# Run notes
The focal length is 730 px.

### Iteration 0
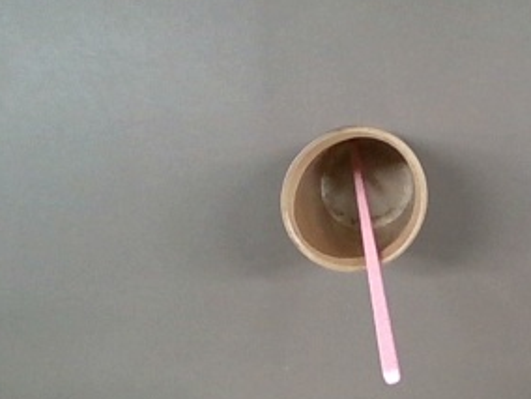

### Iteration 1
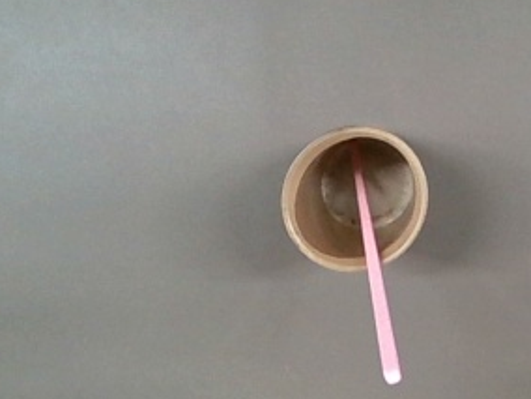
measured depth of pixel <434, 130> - 509 mm
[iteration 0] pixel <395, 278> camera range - 525 mm
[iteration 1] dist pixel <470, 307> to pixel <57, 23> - 363 mm
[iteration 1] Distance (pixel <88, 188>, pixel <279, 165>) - 143 mm
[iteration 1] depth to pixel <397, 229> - 443 mm
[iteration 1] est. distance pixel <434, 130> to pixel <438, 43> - 60 mm
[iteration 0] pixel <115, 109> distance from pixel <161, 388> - 212 mm
